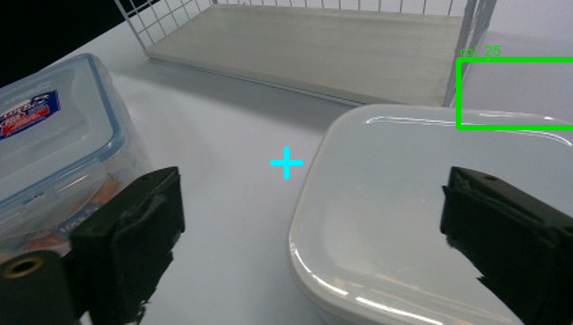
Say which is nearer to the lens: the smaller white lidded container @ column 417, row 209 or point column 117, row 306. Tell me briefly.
Should be point column 117, row 306.
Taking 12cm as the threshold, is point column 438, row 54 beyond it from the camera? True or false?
True.
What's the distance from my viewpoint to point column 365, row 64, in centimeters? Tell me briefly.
Its depth is about 28.2cm.
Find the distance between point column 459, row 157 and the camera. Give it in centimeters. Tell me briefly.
Point column 459, row 157 sits about 20.9cm away.
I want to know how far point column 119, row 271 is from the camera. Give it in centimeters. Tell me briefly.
That's 6.0cm.
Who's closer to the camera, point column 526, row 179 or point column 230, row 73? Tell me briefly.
Point column 526, row 179.
